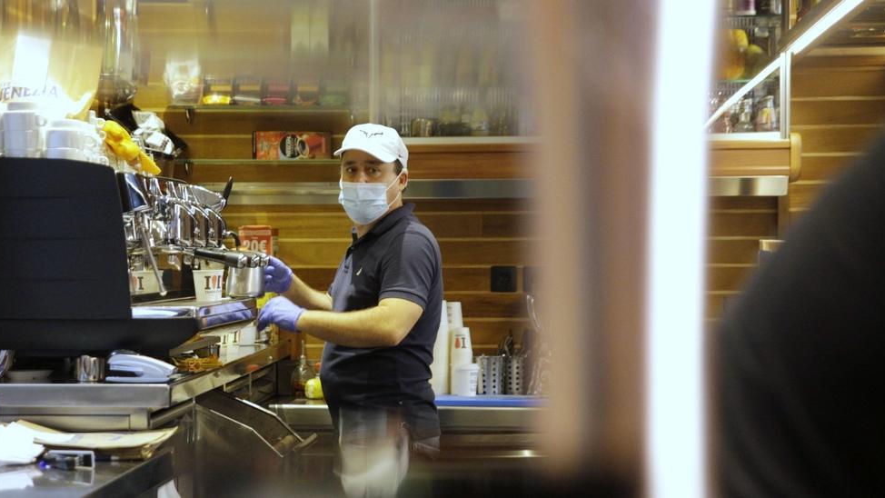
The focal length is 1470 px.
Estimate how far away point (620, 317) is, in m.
1.682
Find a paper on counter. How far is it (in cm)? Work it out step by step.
Position in the image: (98, 439)
Edges: (14, 423), (171, 436)
Size in the image = sqrt((171 - 14)^2 + (436 - 423)^2) = 158 px
Real size: about 33.6 cm
Depth = focal length * real size / size in the image = 1470 * 33.6 / 158 = 312.6 cm
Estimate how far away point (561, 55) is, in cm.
168.7
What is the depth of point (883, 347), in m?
1.747
